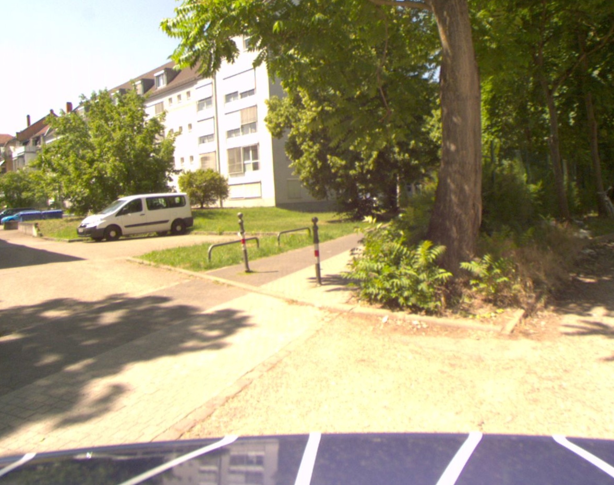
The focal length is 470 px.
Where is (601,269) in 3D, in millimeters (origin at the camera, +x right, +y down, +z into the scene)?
(4983, 439, 8007)

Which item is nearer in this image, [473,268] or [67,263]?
[473,268]

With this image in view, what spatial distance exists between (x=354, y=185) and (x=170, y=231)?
915cm

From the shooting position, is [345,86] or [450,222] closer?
[450,222]

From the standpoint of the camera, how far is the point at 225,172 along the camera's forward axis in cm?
4154

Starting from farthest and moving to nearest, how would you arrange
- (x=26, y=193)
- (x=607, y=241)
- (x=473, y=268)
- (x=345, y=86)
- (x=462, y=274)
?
(x=26, y=193) > (x=607, y=241) > (x=345, y=86) > (x=473, y=268) > (x=462, y=274)

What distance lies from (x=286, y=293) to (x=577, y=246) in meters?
5.86

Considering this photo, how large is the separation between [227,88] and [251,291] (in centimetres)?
3548

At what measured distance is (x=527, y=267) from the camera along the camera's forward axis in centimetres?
643

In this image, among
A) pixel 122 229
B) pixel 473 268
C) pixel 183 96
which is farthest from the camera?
pixel 183 96

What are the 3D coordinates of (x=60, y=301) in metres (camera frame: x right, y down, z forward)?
(-4.06, 0.93, 8.04)

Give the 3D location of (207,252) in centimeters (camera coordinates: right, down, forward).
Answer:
(-251, 22, 1213)

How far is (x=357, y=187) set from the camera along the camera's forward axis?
24.2 metres

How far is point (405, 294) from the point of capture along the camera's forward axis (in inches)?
207

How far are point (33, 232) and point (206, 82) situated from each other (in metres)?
24.6

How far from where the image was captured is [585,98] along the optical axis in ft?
43.2

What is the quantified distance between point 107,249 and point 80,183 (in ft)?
38.2

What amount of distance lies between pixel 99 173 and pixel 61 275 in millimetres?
18039

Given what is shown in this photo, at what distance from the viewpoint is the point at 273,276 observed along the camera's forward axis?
9135mm

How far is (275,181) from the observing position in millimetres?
36999

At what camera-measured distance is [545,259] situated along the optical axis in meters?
7.88

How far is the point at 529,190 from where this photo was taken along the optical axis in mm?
10567
